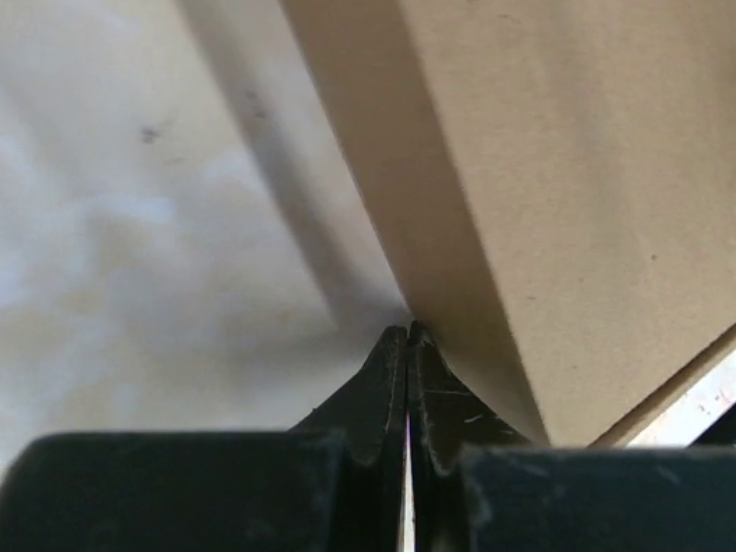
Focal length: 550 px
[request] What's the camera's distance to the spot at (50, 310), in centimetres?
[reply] Somewhere near 11.7 cm.
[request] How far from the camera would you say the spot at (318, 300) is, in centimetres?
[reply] Around 14.1 cm.
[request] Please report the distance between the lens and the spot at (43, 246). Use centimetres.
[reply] Roughly 11.4 cm.
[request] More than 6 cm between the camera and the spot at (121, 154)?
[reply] yes
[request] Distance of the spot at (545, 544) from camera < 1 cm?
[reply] no
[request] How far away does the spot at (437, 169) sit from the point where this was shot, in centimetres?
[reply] Depth: 9.9 cm.
